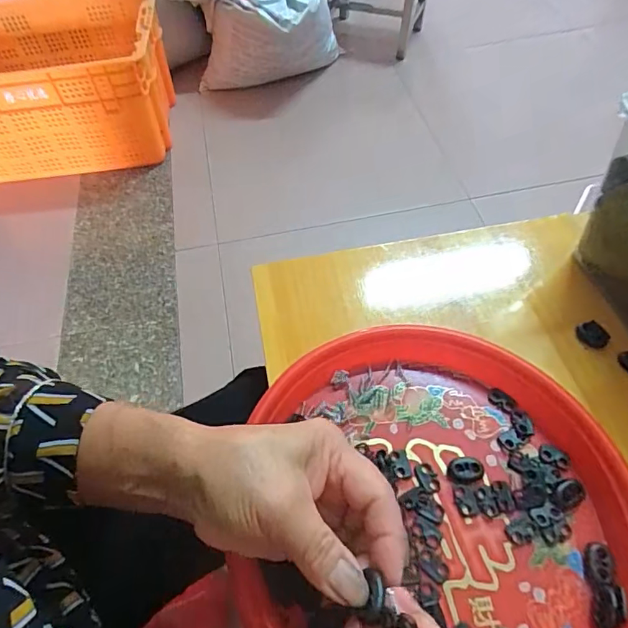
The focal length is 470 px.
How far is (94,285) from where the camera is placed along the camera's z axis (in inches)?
39.67

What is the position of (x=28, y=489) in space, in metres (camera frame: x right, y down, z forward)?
(-0.174, 0.104, 0.281)

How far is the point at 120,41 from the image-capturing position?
3.852ft

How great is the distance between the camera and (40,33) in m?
1.133

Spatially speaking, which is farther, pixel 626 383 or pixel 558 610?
pixel 626 383

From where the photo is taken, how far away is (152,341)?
95.4 centimetres

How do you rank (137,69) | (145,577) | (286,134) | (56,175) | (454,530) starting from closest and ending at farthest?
1. (454,530)
2. (145,577)
3. (137,69)
4. (56,175)
5. (286,134)

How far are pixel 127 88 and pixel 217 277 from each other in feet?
1.540

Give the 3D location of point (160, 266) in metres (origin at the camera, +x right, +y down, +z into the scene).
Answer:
(-0.360, -0.113, 1.046)

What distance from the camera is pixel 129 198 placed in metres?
1.161

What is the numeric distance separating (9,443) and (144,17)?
1090 mm

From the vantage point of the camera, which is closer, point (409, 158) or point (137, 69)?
point (137, 69)

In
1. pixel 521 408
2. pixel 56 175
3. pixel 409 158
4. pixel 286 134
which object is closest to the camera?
pixel 521 408

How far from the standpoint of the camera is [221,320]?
3.395 feet

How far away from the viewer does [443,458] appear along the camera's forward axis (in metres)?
0.339

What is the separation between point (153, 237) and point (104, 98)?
13.26 inches

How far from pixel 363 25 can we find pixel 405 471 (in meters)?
1.668

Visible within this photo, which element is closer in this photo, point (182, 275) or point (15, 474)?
point (15, 474)

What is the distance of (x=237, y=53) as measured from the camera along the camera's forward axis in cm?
126.5

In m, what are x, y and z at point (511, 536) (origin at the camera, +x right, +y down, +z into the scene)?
(0.116, 0.131, 0.315)

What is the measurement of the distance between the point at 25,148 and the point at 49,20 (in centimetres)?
38.3

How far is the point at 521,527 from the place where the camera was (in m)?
0.316

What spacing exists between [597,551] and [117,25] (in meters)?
1.409
